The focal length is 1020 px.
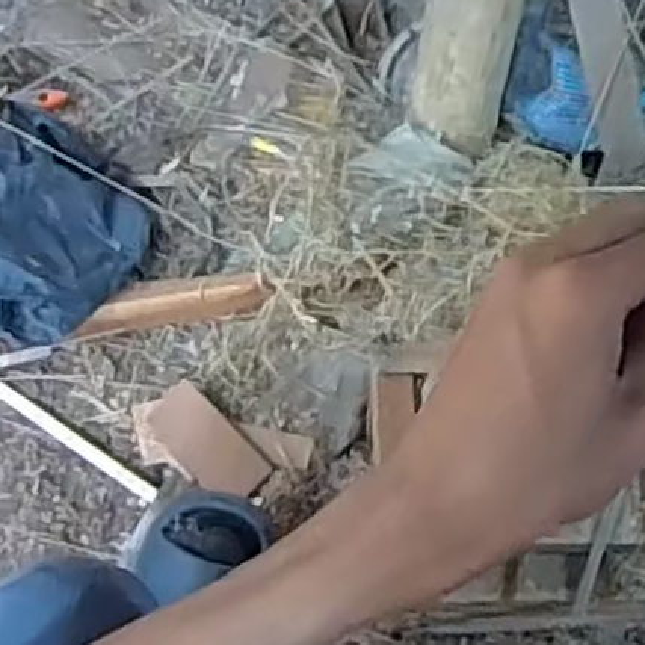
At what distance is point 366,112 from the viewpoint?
1036 millimetres

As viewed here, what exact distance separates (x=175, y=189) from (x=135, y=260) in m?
0.094

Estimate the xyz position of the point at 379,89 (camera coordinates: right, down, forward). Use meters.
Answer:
(0.056, -0.232, 1.047)

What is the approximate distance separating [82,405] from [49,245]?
14.6 cm

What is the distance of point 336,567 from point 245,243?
0.708m

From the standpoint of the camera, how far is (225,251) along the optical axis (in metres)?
0.982

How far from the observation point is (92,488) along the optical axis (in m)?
0.883

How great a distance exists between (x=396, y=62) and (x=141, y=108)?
263 mm

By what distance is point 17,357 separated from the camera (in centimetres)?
91.4

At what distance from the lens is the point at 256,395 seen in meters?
0.905

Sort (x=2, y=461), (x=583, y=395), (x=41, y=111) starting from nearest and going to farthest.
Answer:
(x=583, y=395) → (x=2, y=461) → (x=41, y=111)

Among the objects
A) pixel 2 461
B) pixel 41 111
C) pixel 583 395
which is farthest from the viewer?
pixel 41 111

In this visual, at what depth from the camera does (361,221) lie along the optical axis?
96.3 centimetres

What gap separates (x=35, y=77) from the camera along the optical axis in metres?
1.045

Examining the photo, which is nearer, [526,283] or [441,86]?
[526,283]

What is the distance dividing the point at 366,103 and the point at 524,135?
6.32 inches

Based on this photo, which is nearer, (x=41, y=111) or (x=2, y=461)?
(x=2, y=461)

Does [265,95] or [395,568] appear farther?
[265,95]

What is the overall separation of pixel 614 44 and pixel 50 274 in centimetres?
52.5

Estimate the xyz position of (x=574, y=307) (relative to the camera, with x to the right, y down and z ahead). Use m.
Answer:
(0.070, -0.004, 0.291)

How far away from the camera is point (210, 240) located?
98.3 cm

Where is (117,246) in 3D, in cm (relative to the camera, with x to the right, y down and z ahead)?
(-19.0, -6.9, 94.2)

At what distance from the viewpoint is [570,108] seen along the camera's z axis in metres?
0.959
